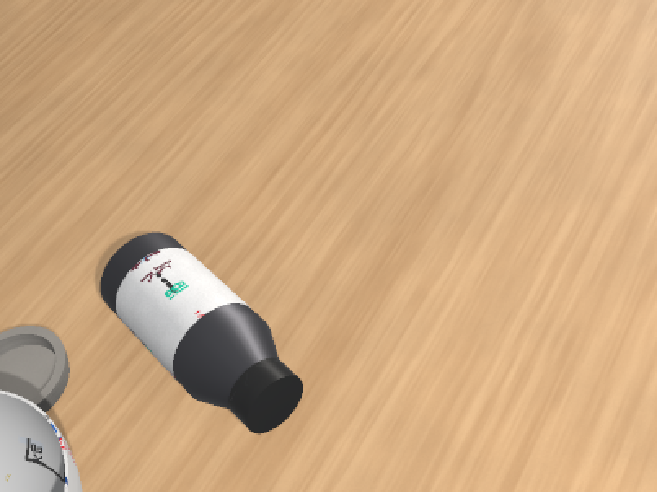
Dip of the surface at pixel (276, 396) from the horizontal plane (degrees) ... 90
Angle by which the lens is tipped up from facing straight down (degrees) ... 42
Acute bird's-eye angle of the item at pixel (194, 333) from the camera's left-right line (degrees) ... 49
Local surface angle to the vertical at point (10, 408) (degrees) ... 6
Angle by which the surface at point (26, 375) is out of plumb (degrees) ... 90
